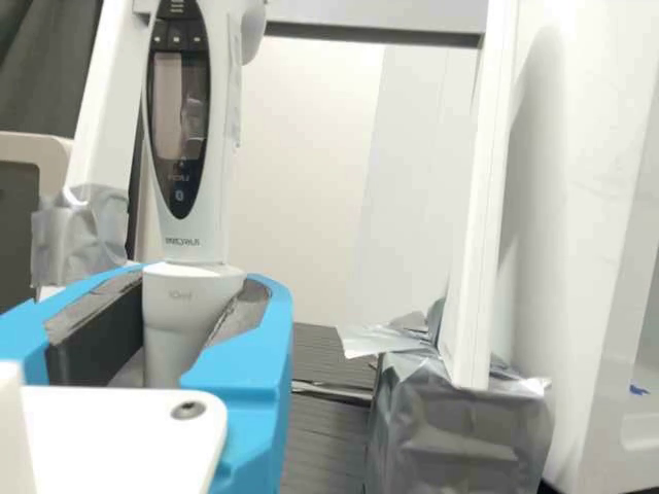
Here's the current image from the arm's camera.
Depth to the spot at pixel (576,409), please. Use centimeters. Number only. 29.1
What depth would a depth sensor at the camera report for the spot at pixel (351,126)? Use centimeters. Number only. 112.7
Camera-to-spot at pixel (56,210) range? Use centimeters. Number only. 29.7
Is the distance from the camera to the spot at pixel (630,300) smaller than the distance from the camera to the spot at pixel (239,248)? yep
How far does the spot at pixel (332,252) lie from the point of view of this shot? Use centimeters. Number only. 114.9
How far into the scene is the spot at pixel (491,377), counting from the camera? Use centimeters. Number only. 28.9
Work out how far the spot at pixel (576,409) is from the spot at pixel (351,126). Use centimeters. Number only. 93.7
